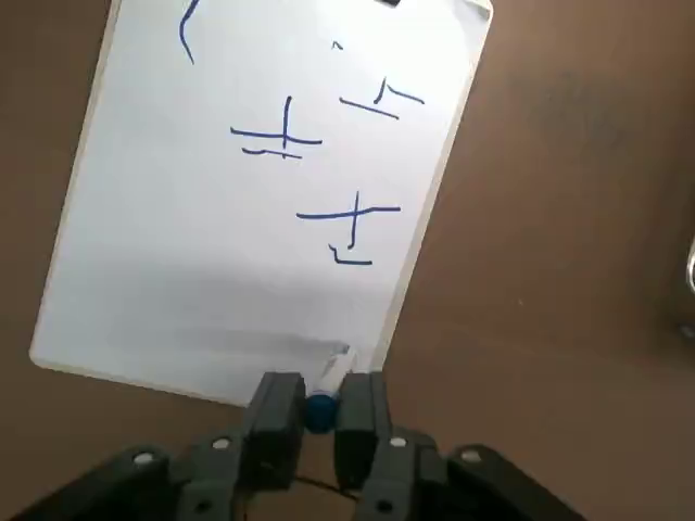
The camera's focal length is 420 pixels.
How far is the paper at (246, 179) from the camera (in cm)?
26.0
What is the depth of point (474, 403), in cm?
31.8
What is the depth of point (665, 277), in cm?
33.2
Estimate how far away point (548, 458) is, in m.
0.338
